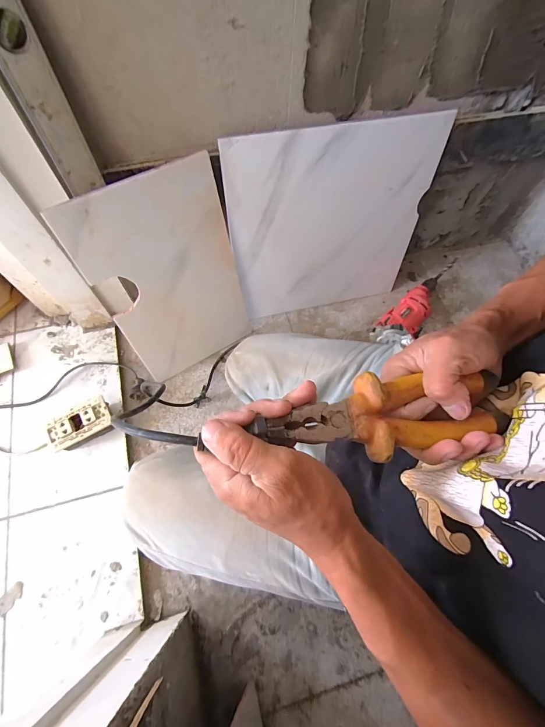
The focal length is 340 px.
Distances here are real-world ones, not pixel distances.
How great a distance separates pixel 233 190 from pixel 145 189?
5.59 inches

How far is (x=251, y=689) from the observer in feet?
1.697

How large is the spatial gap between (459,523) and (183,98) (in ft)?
1.941

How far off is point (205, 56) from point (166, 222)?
0.701ft

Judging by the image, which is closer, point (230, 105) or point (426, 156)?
point (230, 105)

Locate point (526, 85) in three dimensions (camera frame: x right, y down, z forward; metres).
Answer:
(0.430, -0.469, 0.571)

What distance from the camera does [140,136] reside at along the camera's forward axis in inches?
19.18

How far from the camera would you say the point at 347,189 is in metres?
0.626

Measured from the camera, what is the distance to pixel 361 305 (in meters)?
0.866

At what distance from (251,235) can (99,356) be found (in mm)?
428

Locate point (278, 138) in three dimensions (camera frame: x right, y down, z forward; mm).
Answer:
(8, -344, 517)

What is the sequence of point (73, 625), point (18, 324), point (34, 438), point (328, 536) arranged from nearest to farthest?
point (328, 536) → point (73, 625) → point (34, 438) → point (18, 324)

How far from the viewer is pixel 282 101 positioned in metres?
0.499

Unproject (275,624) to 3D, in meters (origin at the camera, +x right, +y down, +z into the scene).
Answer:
(0.005, 0.458, 0.594)

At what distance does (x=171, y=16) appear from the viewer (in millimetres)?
387

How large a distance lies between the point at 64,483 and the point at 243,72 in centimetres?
73.9

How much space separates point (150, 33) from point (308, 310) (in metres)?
0.568

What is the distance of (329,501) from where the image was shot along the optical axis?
0.213 m

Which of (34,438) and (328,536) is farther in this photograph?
(34,438)

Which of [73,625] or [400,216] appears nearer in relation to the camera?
[73,625]

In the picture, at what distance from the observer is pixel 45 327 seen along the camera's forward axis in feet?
2.568

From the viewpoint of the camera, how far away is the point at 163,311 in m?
0.633

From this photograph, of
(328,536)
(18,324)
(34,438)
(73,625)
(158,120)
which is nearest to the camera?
(328,536)
